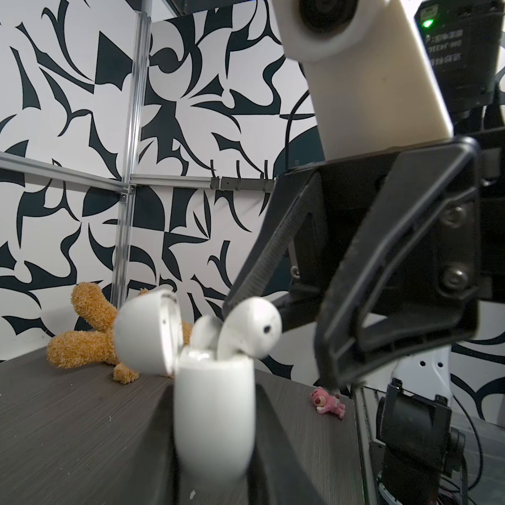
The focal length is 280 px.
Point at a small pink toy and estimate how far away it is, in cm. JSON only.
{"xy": [325, 402], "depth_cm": 56.3}
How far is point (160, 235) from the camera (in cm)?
91.5
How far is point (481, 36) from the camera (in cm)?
13.8
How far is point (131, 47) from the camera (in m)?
0.898
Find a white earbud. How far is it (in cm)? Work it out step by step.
Location: (253, 325)
Edges: (220, 329), (281, 326)
Size in the image = sqrt((281 - 220)**2 + (329 - 326)**2) = 61 px
Physical size ~ 1.7 cm
Depth = focal length * physical size / size in the image = 280 * 1.7 / 61 = 7.8 cm
